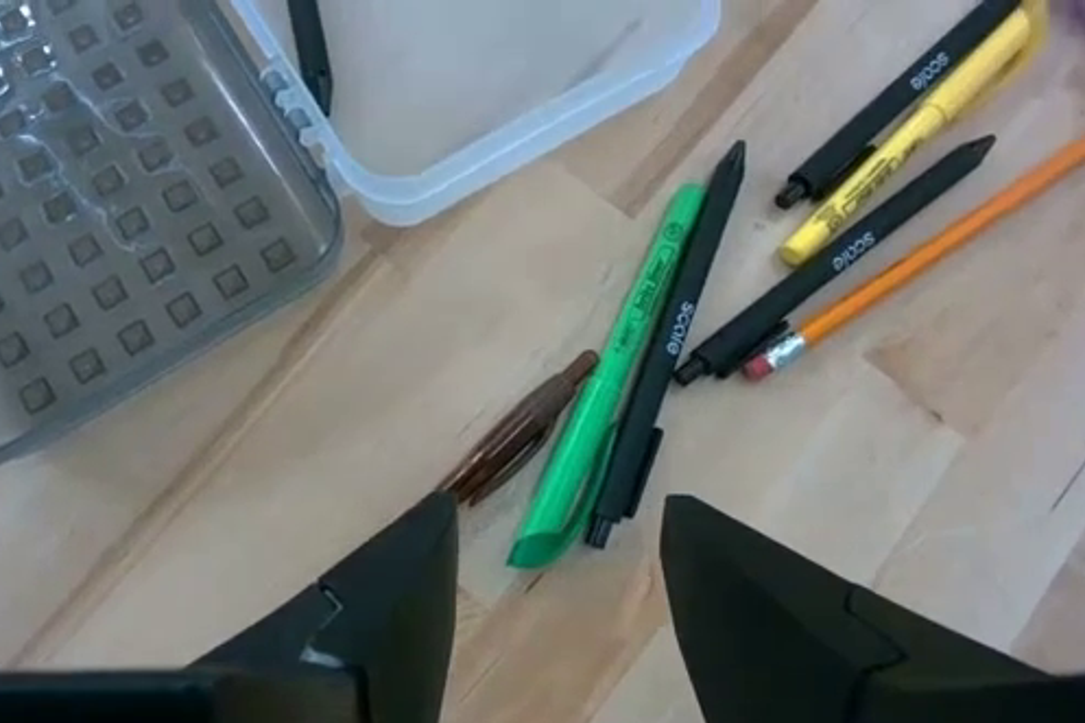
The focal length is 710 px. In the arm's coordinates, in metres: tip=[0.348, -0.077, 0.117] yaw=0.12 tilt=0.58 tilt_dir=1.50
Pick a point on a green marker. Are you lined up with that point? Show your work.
Green marker: at (616, 374)
Where the gripper would land: (487, 541)
Offset right in the image ≈ 0.040 m
Offset up in the image ≈ 0.052 m
Image right, in the arm's axes = (cos(yaw), sin(yaw)) = (cos(0.12), sin(0.12)) = (0.993, 0.120)
Image up, in the arm's axes = (-sin(yaw), cos(yaw)) = (-0.120, 0.993)
Move = offset right * image right + offset up * image up = 0.040 * (0.993, 0.120) + 0.052 * (-0.120, 0.993) = (0.033, 0.056) m
Goal = tip + move = (0.348, -0.077) + (0.033, 0.056) = (0.381, -0.021) m
Length of the move = sqrt(0.033^2 + 0.056^2) = 0.065 m
Lined up (within 0.02 m)? 0.065 >= 0.02, so no
